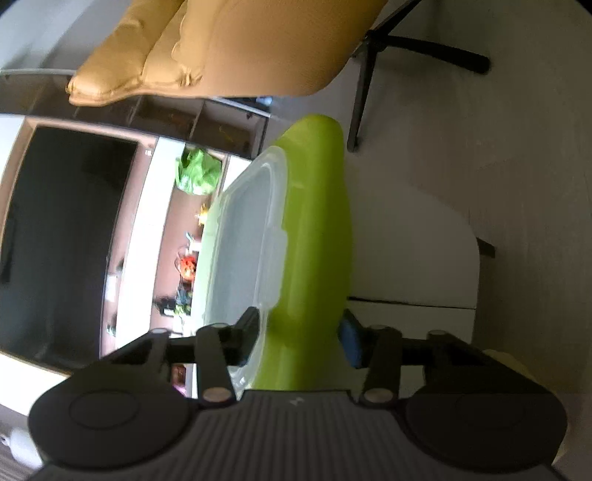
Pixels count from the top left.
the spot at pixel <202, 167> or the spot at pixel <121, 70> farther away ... the spot at pixel <202, 167>
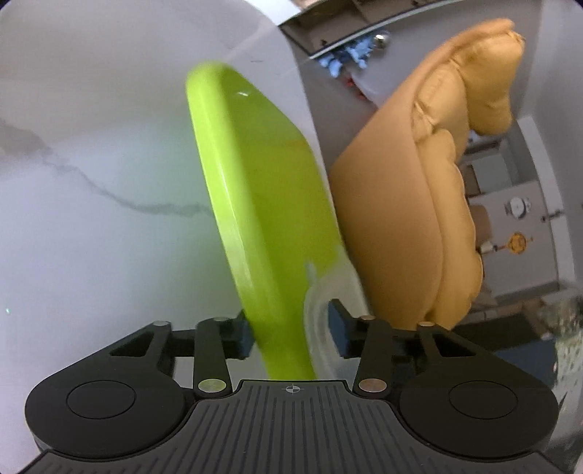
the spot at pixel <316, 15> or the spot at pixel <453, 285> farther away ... the spot at pixel <316, 15>
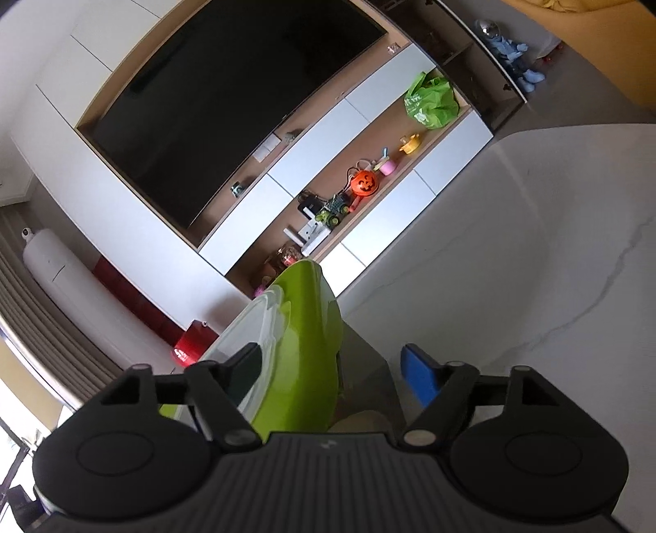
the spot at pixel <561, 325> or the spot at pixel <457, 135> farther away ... the spot at pixel <457, 135>
